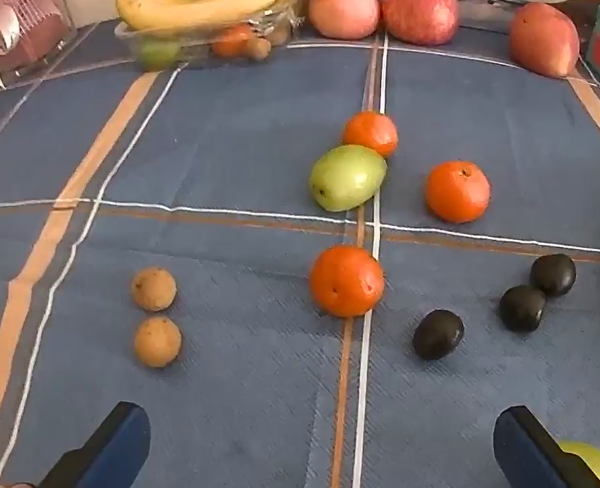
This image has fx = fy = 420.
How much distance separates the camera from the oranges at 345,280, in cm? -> 19.6 centimeters
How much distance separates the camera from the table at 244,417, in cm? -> 18.7 centimeters
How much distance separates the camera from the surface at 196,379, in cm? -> 20.0 centimeters
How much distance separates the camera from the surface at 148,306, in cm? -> 21.7 centimeters
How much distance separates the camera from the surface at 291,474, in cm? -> 16.8 centimeters
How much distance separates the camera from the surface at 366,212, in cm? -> 25.3 centimeters
